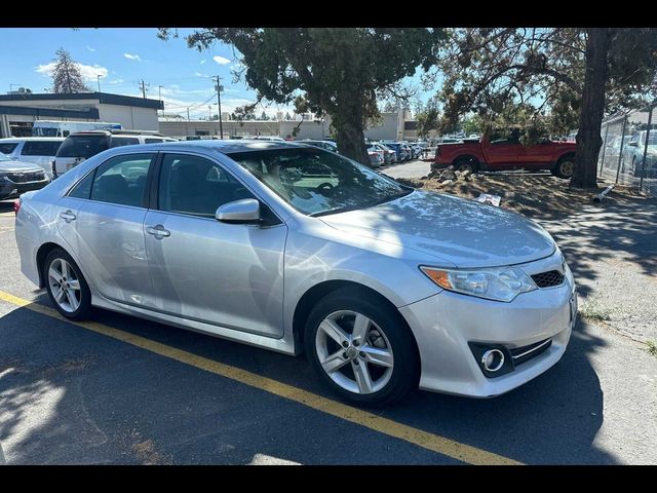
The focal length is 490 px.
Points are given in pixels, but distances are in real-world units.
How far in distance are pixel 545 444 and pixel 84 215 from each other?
3.88 metres

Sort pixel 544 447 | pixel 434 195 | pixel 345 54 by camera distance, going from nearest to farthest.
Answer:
pixel 544 447 < pixel 434 195 < pixel 345 54

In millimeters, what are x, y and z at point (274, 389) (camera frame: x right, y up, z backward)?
(-368, -977, -3346)

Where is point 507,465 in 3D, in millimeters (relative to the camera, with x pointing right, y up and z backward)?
(931, -1139, -2547)

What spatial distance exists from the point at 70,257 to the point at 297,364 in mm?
2361

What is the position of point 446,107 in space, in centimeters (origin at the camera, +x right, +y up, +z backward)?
(388, 459, -1619)

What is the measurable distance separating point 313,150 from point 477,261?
2.11m

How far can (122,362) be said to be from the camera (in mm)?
3799

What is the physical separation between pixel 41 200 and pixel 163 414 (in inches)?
108

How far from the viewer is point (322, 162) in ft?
13.8

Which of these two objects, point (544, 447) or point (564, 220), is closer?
point (544, 447)

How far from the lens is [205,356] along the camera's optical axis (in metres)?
3.86

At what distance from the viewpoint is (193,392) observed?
3330mm

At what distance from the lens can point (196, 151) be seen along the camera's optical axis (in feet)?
12.5

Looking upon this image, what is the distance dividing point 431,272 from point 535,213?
7.93 metres

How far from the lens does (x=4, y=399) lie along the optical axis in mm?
3324

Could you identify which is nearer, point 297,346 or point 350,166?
point 297,346

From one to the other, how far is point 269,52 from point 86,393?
1223cm

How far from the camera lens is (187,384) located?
3.44 m

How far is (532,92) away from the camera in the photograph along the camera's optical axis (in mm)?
15586

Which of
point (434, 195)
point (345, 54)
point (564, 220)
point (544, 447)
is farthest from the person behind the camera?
point (345, 54)

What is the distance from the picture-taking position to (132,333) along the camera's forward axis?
4.35 metres

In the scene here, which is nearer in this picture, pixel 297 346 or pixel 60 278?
pixel 297 346
